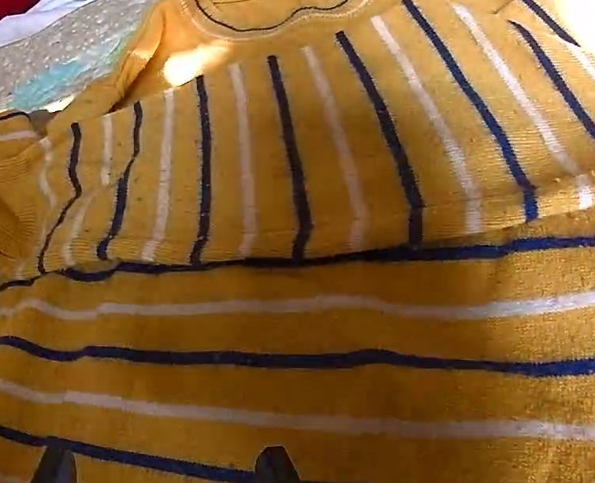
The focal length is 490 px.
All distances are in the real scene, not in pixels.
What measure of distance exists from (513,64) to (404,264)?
0.352ft

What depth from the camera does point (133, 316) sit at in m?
0.19

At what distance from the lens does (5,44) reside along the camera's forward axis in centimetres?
45.8

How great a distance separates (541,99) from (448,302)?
3.81 inches

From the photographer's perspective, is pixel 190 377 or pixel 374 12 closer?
pixel 190 377

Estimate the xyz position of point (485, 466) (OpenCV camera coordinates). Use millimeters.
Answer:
(56, 58, 119)

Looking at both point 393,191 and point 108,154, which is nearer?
point 393,191

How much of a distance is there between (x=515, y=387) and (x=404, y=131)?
109mm

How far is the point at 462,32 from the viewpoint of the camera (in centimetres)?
20.7

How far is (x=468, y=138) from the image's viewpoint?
18.2cm

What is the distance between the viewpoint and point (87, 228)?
21.7 cm

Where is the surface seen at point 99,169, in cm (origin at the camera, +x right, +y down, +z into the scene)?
(-10.5, -4.2, 24.8)

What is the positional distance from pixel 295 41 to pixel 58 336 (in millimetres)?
203

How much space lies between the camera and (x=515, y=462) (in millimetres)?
117

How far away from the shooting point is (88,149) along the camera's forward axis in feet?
0.84

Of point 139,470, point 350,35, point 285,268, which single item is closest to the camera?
point 139,470

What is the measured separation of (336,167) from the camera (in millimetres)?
198

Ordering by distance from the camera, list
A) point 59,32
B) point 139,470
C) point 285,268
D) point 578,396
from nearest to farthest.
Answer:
point 578,396
point 139,470
point 285,268
point 59,32

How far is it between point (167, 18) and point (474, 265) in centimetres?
26.1

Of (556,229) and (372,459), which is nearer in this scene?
(372,459)

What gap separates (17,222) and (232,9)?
19.9 centimetres

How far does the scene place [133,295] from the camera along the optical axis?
0.20 metres

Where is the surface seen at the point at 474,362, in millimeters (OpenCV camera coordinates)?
(56, 33, 138)
